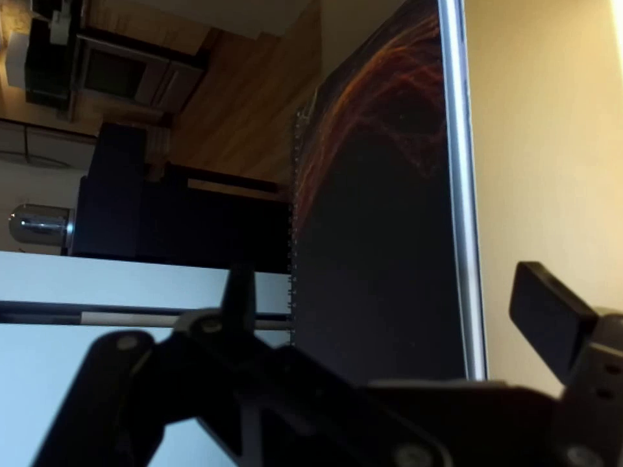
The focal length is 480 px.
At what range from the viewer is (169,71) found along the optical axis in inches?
131.98

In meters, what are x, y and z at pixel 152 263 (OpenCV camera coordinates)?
(-0.465, 0.086, 1.382)

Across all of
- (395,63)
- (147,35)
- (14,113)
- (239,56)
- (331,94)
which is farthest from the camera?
(14,113)

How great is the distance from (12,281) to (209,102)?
225.3 centimetres

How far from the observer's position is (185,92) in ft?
11.863

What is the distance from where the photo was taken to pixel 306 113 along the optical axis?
329mm

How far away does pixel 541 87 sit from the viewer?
29.5 centimetres

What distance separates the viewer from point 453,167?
7.87 inches

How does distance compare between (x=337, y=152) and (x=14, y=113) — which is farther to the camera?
(x=14, y=113)

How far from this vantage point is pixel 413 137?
22.2 cm

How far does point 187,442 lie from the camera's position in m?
1.341

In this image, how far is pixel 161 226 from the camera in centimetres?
142.9

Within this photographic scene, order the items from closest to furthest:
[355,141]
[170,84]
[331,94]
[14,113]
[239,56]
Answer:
[355,141] → [331,94] → [239,56] → [170,84] → [14,113]

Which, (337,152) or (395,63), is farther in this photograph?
(337,152)

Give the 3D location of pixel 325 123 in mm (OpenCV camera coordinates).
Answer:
(9, -70, 301)

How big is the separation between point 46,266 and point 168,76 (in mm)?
2538

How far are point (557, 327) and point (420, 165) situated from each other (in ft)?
0.333

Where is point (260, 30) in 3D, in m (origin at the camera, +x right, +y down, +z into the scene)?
(-0.235, -0.932, 2.184)

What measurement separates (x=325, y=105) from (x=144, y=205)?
1232mm

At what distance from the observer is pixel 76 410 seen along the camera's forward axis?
0.281ft

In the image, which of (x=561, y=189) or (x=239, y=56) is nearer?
(x=561, y=189)

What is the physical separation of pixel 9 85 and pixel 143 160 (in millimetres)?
2889

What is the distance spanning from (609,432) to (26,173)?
500.3 cm
